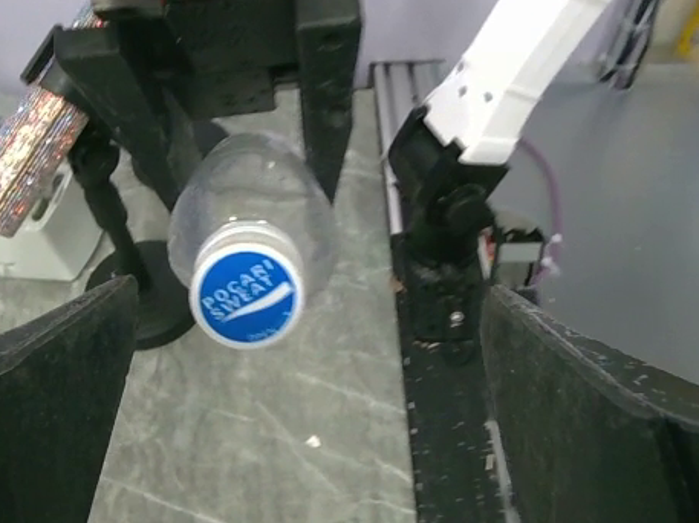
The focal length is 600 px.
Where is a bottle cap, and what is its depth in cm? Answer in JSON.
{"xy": [248, 280], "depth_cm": 15.6}
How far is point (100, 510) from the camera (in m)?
0.43
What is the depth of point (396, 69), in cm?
74.7
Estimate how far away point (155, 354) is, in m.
0.50
